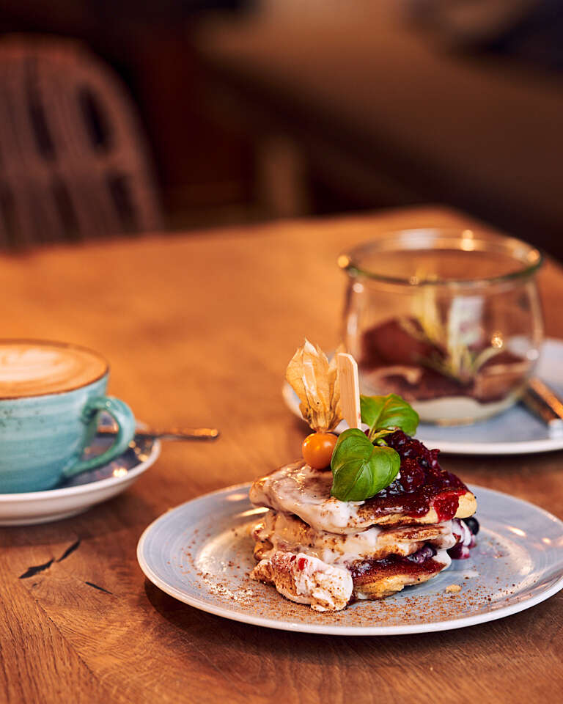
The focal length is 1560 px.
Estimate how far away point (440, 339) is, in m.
0.907
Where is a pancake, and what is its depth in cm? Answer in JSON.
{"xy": [368, 512], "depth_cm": 67.5}
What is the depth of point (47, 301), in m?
1.220
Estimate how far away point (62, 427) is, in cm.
78.5
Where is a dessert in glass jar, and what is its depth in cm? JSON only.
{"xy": [444, 319], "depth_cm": 91.1}
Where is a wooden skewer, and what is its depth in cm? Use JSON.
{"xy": [350, 389], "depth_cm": 70.4}
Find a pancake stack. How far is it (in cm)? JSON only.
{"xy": [360, 529], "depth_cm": 67.5}
